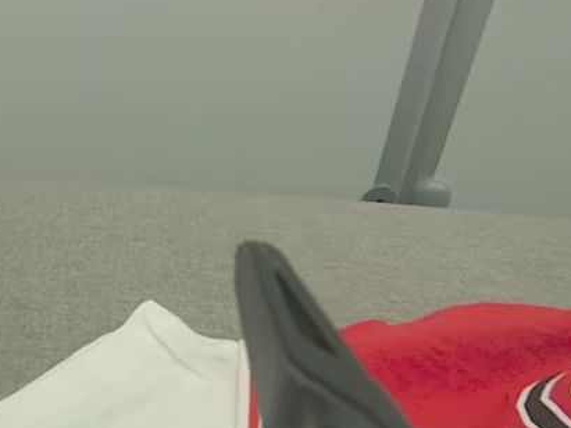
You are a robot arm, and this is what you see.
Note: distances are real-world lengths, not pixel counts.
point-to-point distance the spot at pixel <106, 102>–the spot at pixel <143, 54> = 6.3 centimeters
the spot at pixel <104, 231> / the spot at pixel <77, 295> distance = 6.5 centimeters
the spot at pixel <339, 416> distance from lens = 8.2 centimeters
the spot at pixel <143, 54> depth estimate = 67.3 centimeters
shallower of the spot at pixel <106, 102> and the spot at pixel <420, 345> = the spot at pixel <420, 345>
